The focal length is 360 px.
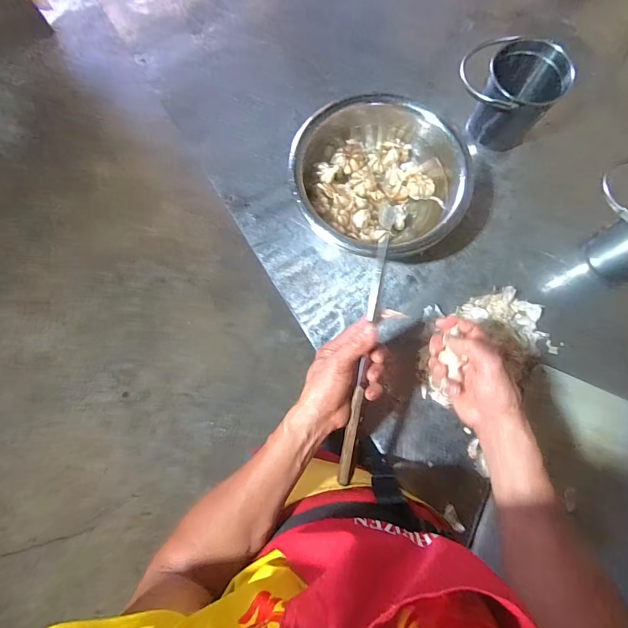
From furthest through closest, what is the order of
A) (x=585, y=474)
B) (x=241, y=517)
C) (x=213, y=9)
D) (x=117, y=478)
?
1. (x=117, y=478)
2. (x=213, y=9)
3. (x=585, y=474)
4. (x=241, y=517)

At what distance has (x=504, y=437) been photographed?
1.333 ft

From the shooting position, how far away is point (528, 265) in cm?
67.5

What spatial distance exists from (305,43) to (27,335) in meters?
1.387

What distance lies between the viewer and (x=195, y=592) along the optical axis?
1.123ft

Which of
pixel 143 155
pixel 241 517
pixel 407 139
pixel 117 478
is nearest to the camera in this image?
pixel 241 517

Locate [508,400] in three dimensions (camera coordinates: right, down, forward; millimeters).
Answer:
(218, 97, 407)

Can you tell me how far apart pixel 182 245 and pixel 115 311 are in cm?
37.6

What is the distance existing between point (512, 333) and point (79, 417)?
4.525ft

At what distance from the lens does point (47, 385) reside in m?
1.283

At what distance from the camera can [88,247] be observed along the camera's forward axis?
1507 mm

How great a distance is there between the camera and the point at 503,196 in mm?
687

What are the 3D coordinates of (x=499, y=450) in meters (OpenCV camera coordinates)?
(0.209, 0.154, 0.408)

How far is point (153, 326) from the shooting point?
1403 mm

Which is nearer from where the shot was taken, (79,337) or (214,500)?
(214,500)

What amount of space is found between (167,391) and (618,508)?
128.2 cm

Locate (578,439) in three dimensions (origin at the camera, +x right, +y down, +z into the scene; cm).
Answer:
(41.9, 19.9, 57.5)

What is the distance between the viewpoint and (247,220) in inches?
26.74

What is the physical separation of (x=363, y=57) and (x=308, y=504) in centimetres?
86.8

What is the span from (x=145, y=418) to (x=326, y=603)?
1.210m

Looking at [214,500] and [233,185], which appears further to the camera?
[233,185]

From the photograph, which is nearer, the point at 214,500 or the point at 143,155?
the point at 214,500

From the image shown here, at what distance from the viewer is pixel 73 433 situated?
4.171ft
